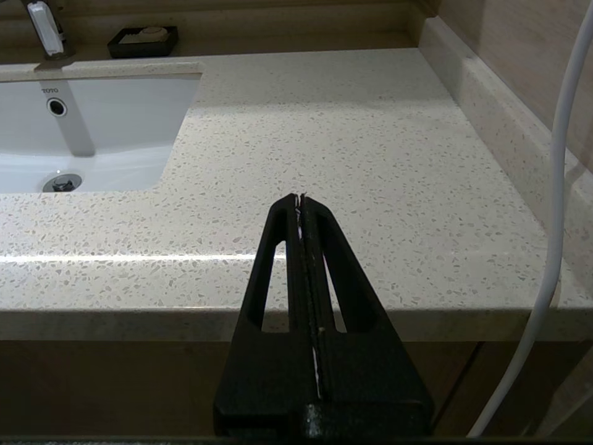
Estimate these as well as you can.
<question>Estimate the distance from the camera to the point at <519, 155>. Report lengths in inches. Tell me briefly.</question>
<answer>That's 12.4 inches.</answer>
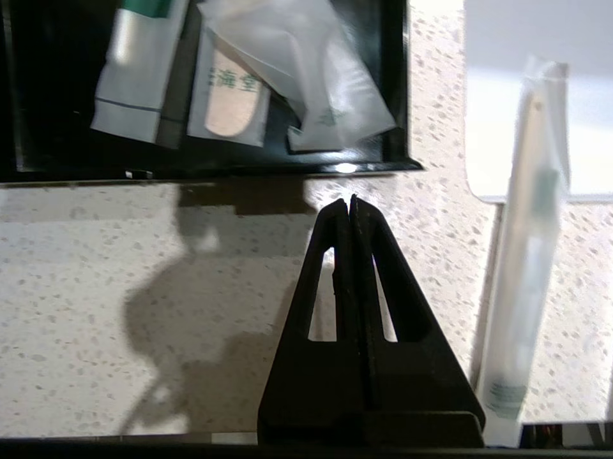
<question>Estimate the distance from the camera to the point at <154, 213>. Report lengths in inches. Tell me briefly.</question>
<answer>That's 9.0 inches.</answer>
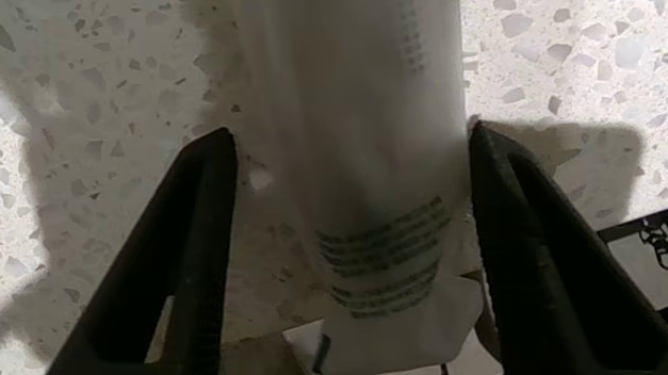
<question>Estimate the distance from the camera to the point at <233, 95>. Report lengths in inches. Tell me briefly.</question>
<answer>That's 4.8 inches.</answer>
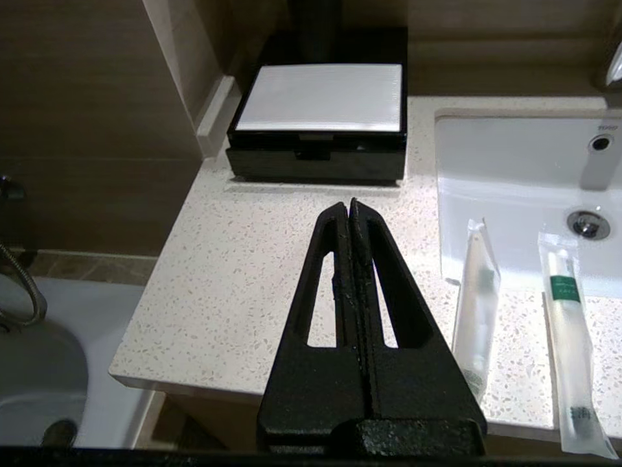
<question>Estimate the distance from the camera to the black box near <320, 123>. Report lengths in inches. Tell me briefly.</question>
<answer>That's 19.7 inches.</answer>
